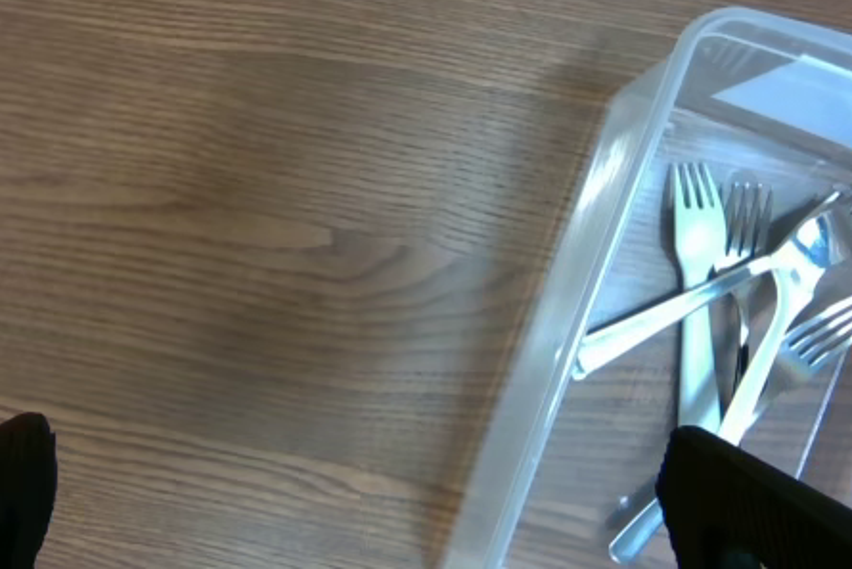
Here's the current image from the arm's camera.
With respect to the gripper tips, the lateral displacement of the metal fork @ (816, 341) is 0.24 m right.
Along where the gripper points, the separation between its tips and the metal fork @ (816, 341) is 0.19 m.
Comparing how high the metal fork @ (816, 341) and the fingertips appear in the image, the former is higher.
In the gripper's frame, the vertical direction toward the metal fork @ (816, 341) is down.
